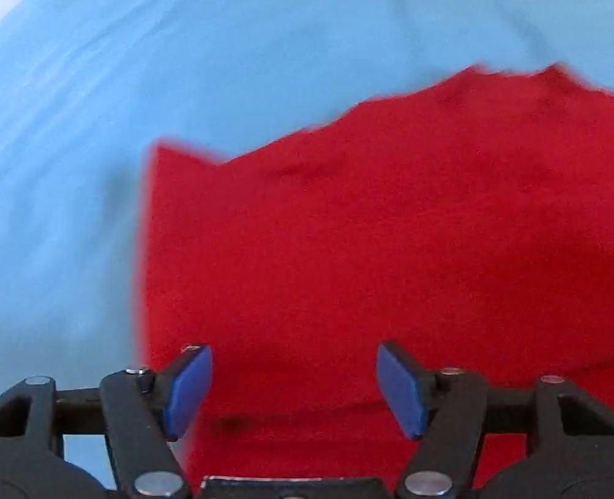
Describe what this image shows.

A black gripper with two blue-padded fingers is held open over a piece of red fabric spread out on a light blue cloth.

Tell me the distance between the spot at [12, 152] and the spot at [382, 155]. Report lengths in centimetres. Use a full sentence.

The distance from the spot at [12, 152] to the spot at [382, 155] is 29.8 cm.

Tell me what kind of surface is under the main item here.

It is lying on a light blue cloth with soft wrinkles.

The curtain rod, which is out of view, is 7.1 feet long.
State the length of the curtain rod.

The curtain rod is 7.1 feet long.

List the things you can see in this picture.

A piece of red fabric, a light blue cloth and a black gripper with blue pads are in view.

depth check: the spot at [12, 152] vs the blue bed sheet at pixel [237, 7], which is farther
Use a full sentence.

Given the spot at [12, 152] and the blue bed sheet at pixel [237, 7], the farther one from the lens is the blue bed sheet at pixel [237, 7].

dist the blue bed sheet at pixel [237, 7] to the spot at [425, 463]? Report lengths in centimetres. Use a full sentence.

Going straight from the blue bed sheet at pixel [237, 7] to the spot at [425, 463] covers 46.5 cm.

